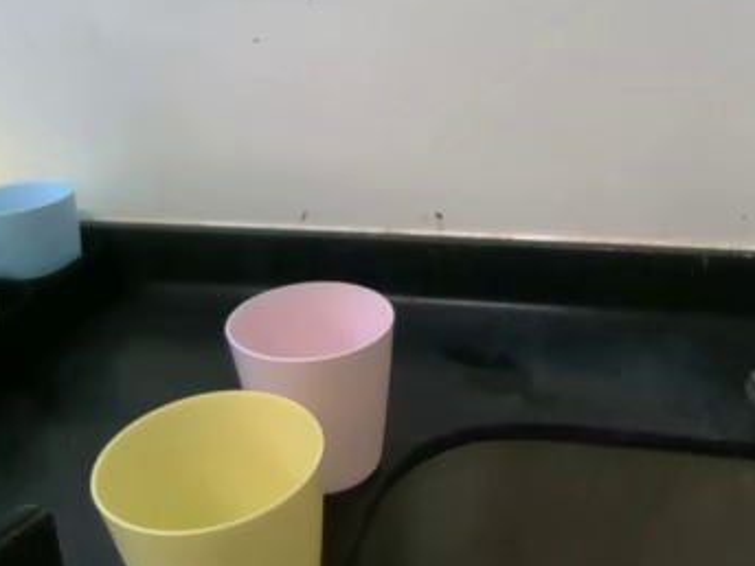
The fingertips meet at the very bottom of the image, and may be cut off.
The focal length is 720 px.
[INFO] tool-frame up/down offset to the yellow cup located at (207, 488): down: 11.8 centimeters
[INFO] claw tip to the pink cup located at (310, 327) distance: 28.1 centimeters
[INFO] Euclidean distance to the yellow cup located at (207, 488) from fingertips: 20.3 centimeters
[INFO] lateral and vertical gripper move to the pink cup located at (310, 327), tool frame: left: 5.5 centimeters, down: 10.8 centimeters
